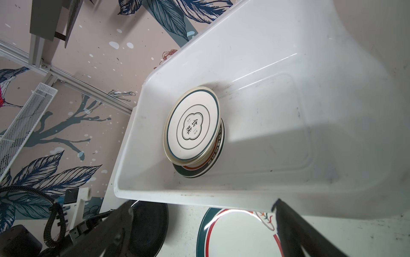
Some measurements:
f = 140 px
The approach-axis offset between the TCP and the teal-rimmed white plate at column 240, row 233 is 8.3 cm.
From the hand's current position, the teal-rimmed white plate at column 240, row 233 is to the right.
